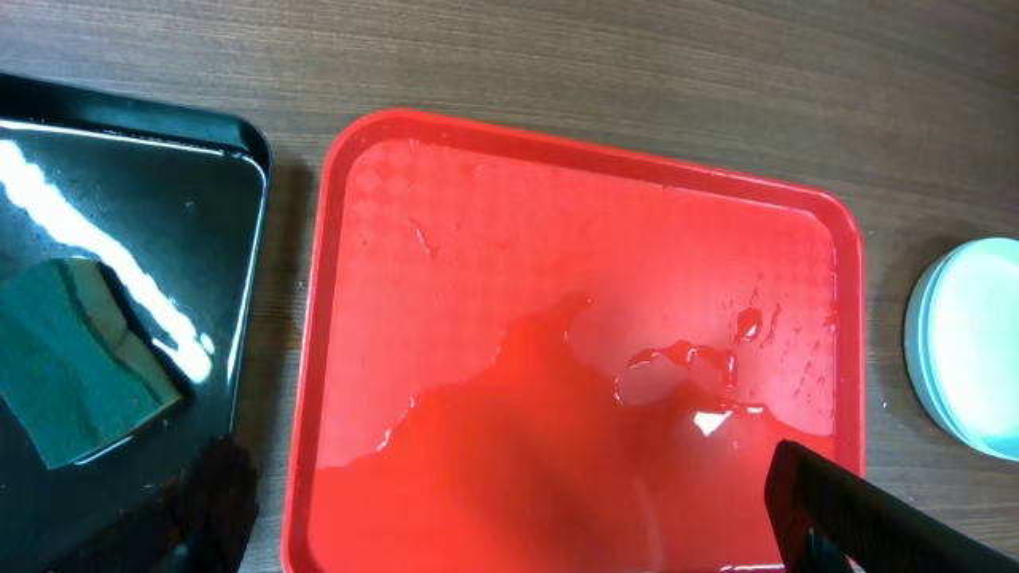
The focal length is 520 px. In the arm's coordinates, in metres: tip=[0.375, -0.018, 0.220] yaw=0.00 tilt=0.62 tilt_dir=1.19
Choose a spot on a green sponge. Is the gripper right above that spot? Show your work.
Green sponge: pixel (72, 358)
Where the gripper would land: (412, 385)
Gap right in the image ≈ -0.164 m
Gap up in the image ≈ 0.015 m
Image right, in the arm's axes = (cos(yaw), sin(yaw)) = (cos(0.00), sin(0.00)) = (1.000, 0.000)
Image up, in the arm's axes = (-sin(yaw), cos(yaw)) = (0.000, 1.000)
Move = gap right · image right + gap up · image up = -0.164 · (1.000, 0.000) + 0.015 · (0.000, 1.000) = (-0.164, 0.015) m
New position = tip + move = (0.375, -0.018) + (-0.164, 0.015) = (0.211, -0.003) m
Length of the move = √((-0.164)² + 0.015²) = 0.165 m
Lined up (within 0.02 m)? 0.165 ≥ 0.02, so no
